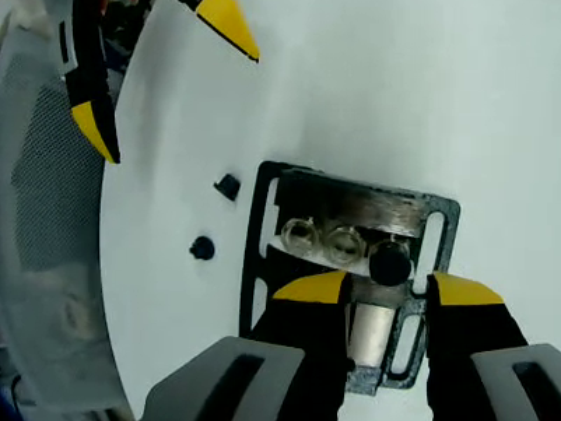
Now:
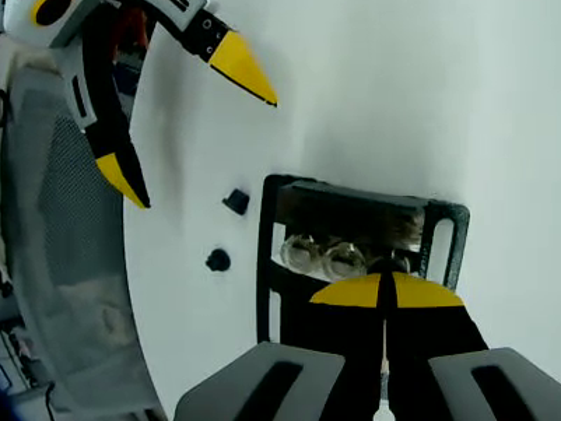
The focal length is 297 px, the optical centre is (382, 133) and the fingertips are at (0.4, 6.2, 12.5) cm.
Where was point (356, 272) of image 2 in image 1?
[356, 257]
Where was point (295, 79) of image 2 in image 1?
[288, 61]
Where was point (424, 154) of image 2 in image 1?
[412, 148]
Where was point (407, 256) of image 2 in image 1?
[407, 243]
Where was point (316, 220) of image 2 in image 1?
[318, 202]
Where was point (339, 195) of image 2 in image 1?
[338, 180]
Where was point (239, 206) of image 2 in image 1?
[230, 192]
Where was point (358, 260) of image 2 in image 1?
[360, 245]
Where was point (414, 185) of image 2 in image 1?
[404, 177]
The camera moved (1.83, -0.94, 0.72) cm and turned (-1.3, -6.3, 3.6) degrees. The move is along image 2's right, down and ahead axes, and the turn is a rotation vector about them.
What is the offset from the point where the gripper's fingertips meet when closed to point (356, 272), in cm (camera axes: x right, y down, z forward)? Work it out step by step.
Match in image 1: (356, 257)
Lens distortion: noticeable, but triangulation still works here
Without the rotation = (356, 257) rotated by (1.3, 6.3, -3.6) degrees = (396, 249)
Shift in x = 396 - 356 = 40 px
Pixels from centre = 396 - 382 = 14 px
Depth = (focal length · move right - pixels from centre · move ahead) / shift = (297 · 1.83 - 14 · 0.72) / 40 = (543.51 - 10.08) / 40 = 533.43 / 40 = 13.3 cm
Right of the camera ≈ -1.3 cm
Down from the camera ≈ 6.7 cm
Offset = (right, down, depth) - fingertips = (-1.3, 6.7, 13.3) - (0.4, 6.2, 12.5) = (-1.7, 0.5, 0.8) cm
Between the fingers? maybe
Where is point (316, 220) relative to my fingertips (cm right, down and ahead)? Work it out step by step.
Match in image 1: (318, 202)
Lens distortion: small
Without the rotation = (318, 202) rotated by (1.3, 6.3, -3.6) degrees = (356, 197)
Shift in x = 356 - 316 = 40 px
Pixels from centre = 356 - 382 = -26 px
Depth = (focal length · move right - pixels from centre · move ahead) / shift = (297 · 1.83 - (-26) · 0.72) / 40 = (543.51 - (-18.72)) / 40 = 562.23 / 40 = 14.1 cm
Right of the camera ≈ -3.3 cm
Down from the camera ≈ 4.3 cm
Offset = (right, down, depth) - fingertips = (-3.3, 4.3, 14.1) - (0.4, 6.2, 12.5) = (-3.7, -1.9, 1.6) cm
Between the fingers? no
